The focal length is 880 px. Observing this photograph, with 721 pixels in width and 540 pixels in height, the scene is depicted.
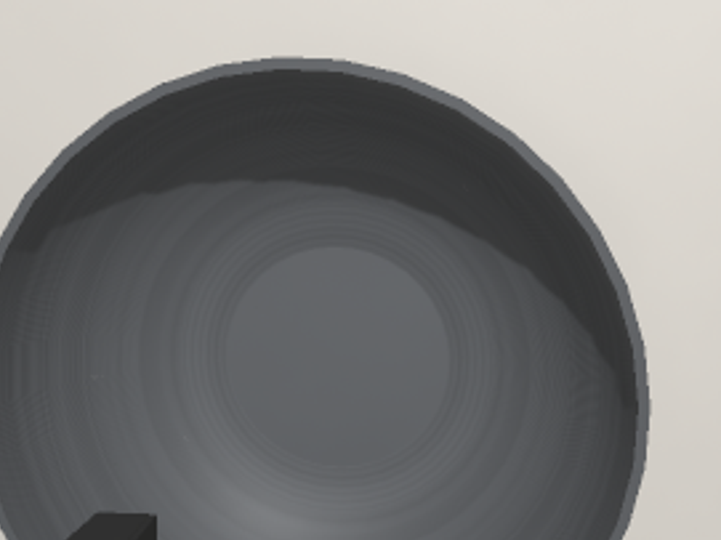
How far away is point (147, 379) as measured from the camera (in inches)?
11.54

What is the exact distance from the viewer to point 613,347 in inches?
9.30

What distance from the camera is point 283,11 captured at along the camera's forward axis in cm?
28.3

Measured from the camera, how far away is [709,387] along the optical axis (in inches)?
10.95

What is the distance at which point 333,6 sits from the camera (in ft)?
0.921
